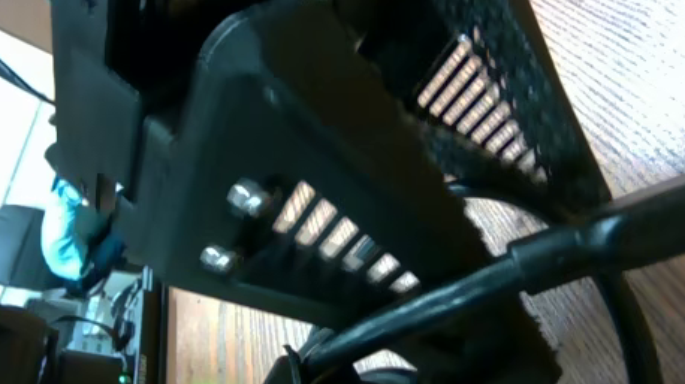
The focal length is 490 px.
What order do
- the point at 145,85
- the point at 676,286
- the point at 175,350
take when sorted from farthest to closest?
the point at 175,350
the point at 676,286
the point at 145,85

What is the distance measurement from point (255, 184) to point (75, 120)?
3.4 centimetres

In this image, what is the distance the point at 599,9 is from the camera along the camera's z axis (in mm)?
192

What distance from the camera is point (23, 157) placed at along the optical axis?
2.374 m

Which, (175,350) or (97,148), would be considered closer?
(97,148)

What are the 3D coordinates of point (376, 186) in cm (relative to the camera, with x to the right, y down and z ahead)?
(0.4, -0.1, 6.7)

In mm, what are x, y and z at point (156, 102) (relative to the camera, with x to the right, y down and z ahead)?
(-27, -13, 68)

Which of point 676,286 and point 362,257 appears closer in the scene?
point 362,257

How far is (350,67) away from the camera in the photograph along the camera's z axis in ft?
0.220

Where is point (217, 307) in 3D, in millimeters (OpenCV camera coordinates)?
(-100, 92, 379)

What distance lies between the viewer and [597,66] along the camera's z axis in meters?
0.184

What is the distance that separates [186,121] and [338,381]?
0.049 metres

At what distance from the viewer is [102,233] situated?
2.211m

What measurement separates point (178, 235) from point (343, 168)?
3.1cm

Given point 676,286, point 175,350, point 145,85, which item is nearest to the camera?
point 145,85

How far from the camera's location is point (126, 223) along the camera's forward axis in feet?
0.278

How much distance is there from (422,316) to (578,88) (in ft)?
0.479

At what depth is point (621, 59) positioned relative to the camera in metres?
0.177

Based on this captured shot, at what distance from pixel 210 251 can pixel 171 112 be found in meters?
0.024

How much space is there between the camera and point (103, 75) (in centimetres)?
6.7

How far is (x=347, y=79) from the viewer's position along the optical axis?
0.217 feet

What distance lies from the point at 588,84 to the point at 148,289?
0.431 metres

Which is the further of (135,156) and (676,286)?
(676,286)
